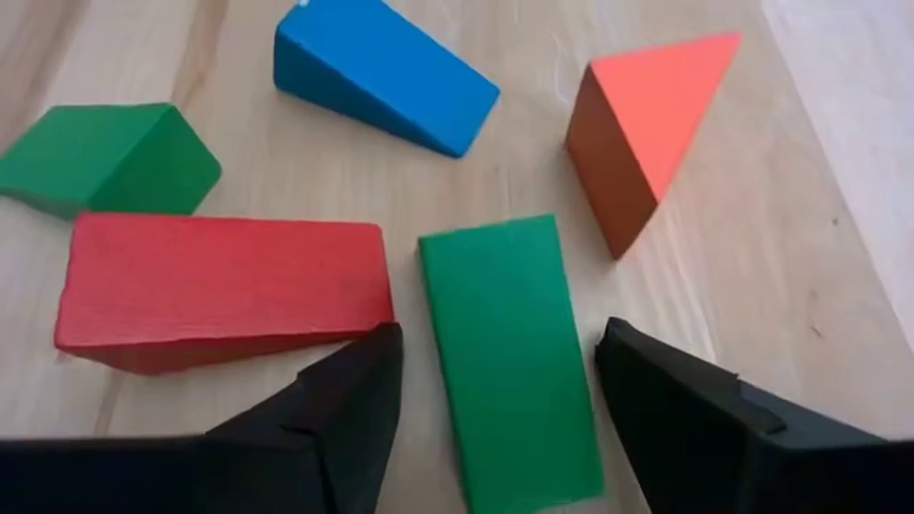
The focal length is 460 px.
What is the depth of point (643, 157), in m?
0.096
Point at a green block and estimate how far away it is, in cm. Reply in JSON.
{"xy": [496, 286], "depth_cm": 9.0}
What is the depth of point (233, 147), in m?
0.124
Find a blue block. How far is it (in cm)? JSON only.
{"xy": [360, 63], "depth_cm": 11.9}
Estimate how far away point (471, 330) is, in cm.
8.8
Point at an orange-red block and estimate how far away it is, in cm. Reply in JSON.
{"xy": [194, 291], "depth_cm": 8.9}
